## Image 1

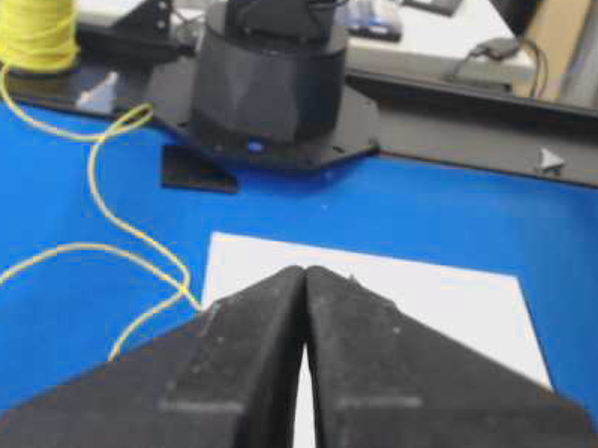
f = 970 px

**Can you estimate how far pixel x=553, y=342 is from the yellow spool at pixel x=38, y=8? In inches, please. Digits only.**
20.3

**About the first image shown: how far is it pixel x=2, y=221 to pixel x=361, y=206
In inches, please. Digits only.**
10.7

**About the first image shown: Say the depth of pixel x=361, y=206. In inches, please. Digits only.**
30.1

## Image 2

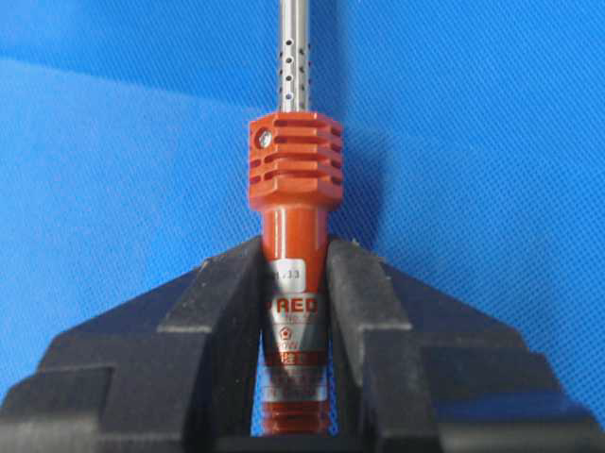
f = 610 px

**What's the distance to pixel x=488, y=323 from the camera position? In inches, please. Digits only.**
3.4

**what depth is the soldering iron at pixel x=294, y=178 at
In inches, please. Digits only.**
5.9

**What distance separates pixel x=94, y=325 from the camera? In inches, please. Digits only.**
3.5

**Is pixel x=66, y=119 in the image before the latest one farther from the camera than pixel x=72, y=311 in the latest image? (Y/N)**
Y

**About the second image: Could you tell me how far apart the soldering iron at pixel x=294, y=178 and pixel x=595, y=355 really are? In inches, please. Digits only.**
3.3

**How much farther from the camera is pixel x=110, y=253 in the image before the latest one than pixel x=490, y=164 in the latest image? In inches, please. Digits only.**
19.2

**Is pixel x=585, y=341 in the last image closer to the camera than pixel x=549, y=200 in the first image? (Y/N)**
Y

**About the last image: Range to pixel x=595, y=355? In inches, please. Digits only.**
5.8

